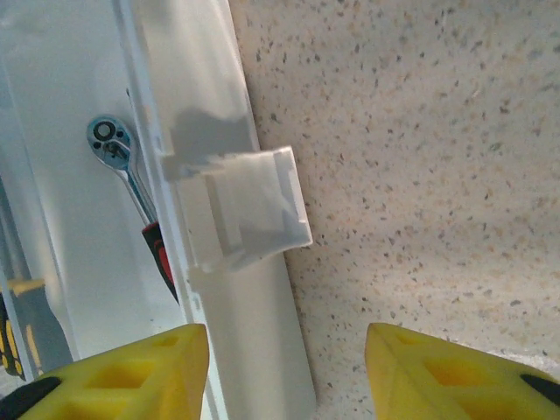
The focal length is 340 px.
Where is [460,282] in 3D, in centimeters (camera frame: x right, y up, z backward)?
(7.2, -2.7, -13.6)

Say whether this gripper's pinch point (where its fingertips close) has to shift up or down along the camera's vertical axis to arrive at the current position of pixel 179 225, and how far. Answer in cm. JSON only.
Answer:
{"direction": "up", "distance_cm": 3.1}

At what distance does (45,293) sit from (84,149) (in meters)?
0.12

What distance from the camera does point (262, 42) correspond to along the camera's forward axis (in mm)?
169

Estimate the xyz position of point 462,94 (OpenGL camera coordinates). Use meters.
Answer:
(0.066, 0.044, -0.124)

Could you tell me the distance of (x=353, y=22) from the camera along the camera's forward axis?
14.2cm

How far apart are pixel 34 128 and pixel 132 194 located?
0.292 ft

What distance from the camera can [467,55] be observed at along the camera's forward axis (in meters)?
0.12

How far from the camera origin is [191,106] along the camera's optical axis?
13.2cm

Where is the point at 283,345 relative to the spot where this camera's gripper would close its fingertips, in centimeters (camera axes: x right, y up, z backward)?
(-0.1, -2.8, -7.0)

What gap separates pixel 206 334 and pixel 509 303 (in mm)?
112

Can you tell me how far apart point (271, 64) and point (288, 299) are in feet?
0.39

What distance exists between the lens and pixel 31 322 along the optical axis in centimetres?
17.9

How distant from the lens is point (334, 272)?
0.551 feet

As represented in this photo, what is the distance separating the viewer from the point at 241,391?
13.1 centimetres

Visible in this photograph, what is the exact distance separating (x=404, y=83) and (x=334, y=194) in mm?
55

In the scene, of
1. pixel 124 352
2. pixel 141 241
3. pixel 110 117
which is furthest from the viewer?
pixel 141 241

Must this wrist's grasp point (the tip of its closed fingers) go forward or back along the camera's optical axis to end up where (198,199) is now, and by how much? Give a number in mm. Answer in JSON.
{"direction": "forward", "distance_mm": 30}

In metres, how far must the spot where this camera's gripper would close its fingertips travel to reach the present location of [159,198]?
0.07

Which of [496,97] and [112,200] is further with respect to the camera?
[112,200]

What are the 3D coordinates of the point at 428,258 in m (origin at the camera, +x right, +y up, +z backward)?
(0.061, -0.019, -0.141)

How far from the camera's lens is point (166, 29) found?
0.13 meters

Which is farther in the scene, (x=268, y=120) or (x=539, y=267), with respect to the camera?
(x=268, y=120)

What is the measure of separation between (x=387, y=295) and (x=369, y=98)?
0.09 m

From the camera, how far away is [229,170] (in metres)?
0.14

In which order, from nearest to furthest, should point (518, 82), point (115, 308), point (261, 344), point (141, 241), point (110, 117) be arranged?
1. point (518, 82)
2. point (261, 344)
3. point (110, 117)
4. point (141, 241)
5. point (115, 308)

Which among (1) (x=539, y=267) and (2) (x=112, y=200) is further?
(2) (x=112, y=200)
